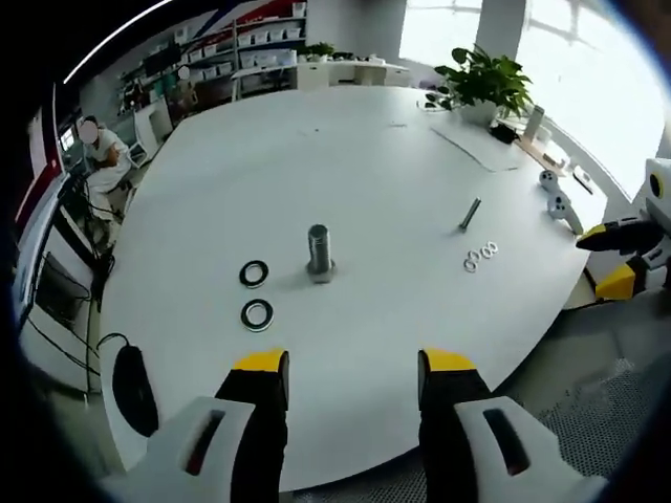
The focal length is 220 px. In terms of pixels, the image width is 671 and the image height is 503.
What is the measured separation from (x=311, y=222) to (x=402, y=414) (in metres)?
0.246

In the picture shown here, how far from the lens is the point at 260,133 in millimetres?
464

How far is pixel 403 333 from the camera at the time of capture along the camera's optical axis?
8.12 inches

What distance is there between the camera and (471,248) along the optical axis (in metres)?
0.277

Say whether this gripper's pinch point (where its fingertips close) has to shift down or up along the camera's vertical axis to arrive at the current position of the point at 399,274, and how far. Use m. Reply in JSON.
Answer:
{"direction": "up", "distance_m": 0.028}

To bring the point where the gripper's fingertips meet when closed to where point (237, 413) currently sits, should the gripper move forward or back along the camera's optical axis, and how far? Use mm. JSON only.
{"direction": "back", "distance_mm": 75}

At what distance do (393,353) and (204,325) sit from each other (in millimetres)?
199

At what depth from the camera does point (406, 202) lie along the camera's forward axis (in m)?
0.321

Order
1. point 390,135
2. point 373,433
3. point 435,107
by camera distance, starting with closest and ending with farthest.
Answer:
point 373,433 → point 390,135 → point 435,107

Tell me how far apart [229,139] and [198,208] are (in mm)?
271

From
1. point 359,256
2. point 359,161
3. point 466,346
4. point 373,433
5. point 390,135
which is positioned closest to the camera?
point 373,433

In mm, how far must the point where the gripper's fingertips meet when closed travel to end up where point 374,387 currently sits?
89

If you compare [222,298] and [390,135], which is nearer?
[222,298]

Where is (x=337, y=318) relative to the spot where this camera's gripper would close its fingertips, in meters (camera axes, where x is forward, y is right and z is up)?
(0.089, -0.010, -0.012)

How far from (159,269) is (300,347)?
0.759ft

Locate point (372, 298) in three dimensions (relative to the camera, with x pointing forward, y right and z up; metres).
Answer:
(0.228, 0.024, -0.046)

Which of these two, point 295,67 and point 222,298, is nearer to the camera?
point 222,298

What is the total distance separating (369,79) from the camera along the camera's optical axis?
2587mm

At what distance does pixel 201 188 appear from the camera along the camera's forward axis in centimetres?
32.9

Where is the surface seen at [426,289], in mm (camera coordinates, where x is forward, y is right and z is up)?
(236, 85, -40)

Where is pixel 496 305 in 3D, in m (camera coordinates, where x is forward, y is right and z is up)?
(0.226, 0.181, -0.063)

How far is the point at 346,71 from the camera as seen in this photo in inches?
134.84

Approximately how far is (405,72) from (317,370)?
3.490 meters

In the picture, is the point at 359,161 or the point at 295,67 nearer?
the point at 359,161

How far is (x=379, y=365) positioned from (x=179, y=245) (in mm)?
303

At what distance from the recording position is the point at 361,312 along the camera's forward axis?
218 mm

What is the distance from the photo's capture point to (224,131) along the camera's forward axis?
49.1 cm
